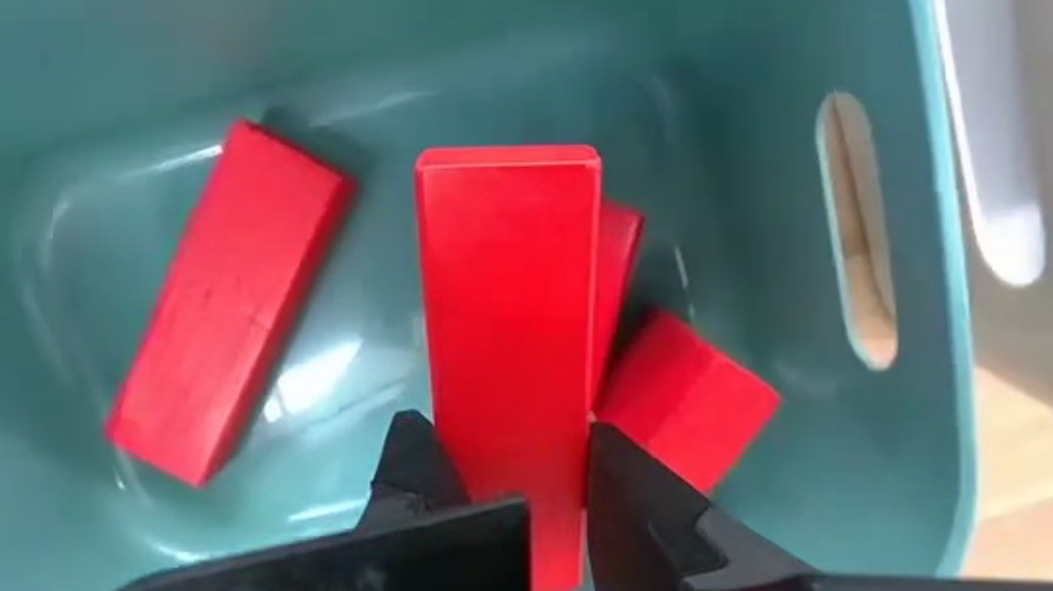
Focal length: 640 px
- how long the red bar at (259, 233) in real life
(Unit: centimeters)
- ~8.8 centimeters.
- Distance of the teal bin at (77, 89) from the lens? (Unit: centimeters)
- ~12.9 centimeters.
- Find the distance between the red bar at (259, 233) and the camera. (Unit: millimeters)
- ~149 millimeters.
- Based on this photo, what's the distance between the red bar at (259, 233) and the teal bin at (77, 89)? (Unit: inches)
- ~1.8 inches.
